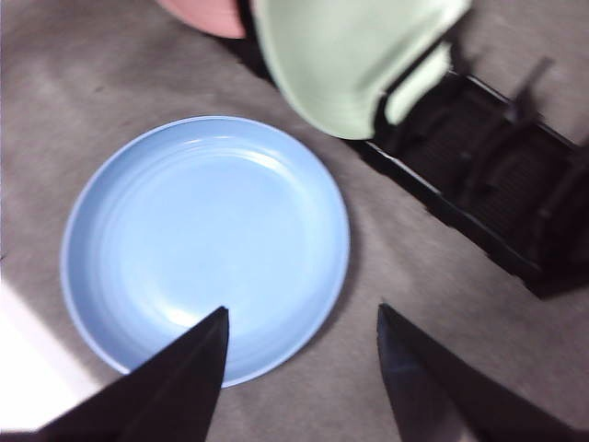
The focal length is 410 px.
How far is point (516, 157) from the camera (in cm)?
33.8
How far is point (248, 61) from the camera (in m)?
0.360
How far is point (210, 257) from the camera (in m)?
0.311
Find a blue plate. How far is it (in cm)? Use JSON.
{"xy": [213, 212], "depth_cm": 32.2}
